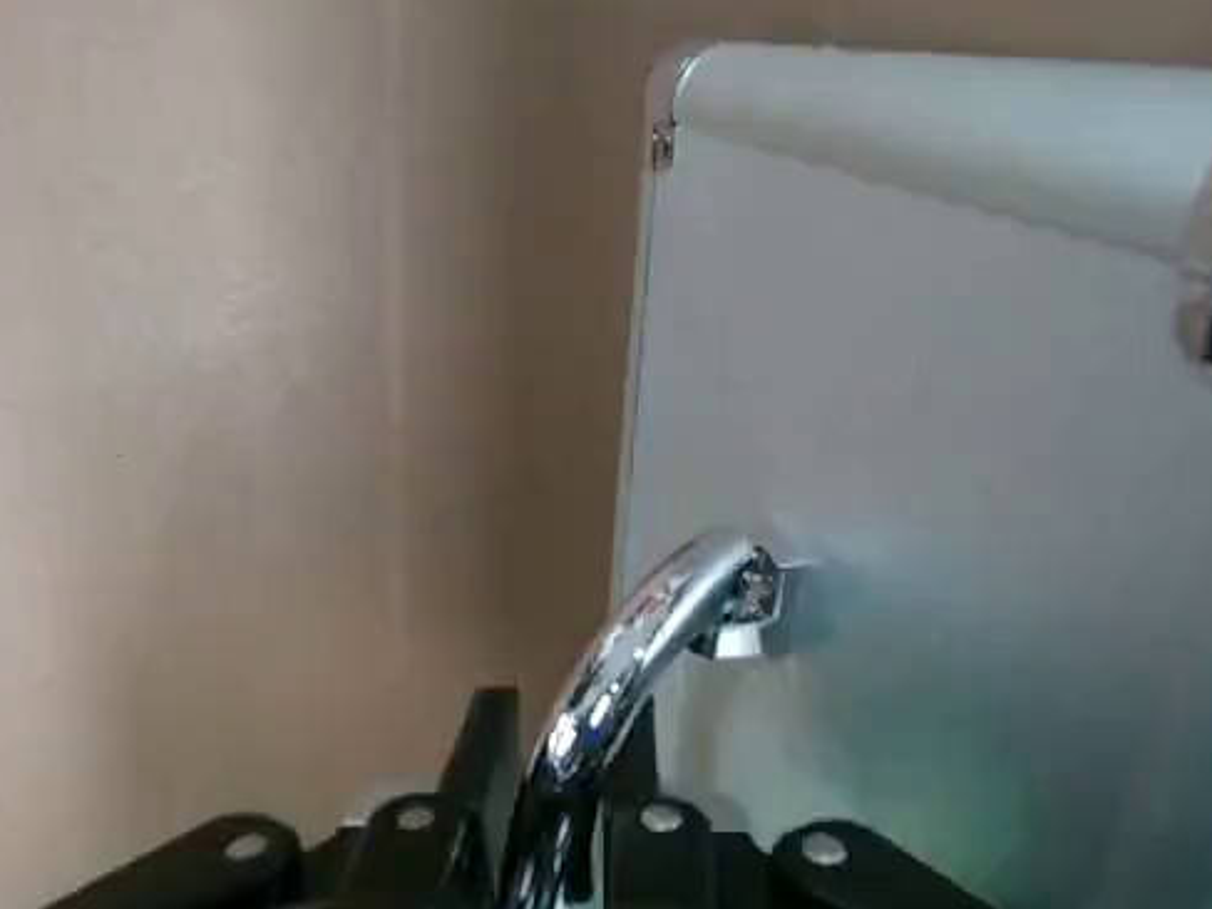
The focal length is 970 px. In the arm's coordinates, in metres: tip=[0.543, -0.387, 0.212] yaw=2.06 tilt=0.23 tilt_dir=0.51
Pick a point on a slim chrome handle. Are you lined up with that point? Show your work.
Slim chrome handle: pixel (619, 691)
Where the gripper would land: (566, 741)
Error right in the picture ≈ 0.009 m
Error up in the picture ≈ 0.015 m
Picture right, in the arm's axes = (cos(yaw), sin(yaw)) = (cos(2.06), sin(2.06)) = (-0.470, 0.883)
Picture up, in the arm's axes = (-sin(yaw), cos(yaw)) = (-0.883, -0.470)
Move = error right × picture right + error up × picture up = 0.009 × (-0.470, 0.883) + 0.015 × (-0.883, -0.470) = (-0.017, 0.001) m
New position = tip + move = (0.543, -0.387) + (-0.017, 0.001) = (0.526, -0.386) m
Distance to move = √((-0.017)² + 0.001²) = 0.017 m
Lined up (within 0.02 m)? 0.017 < 0.02, so yes
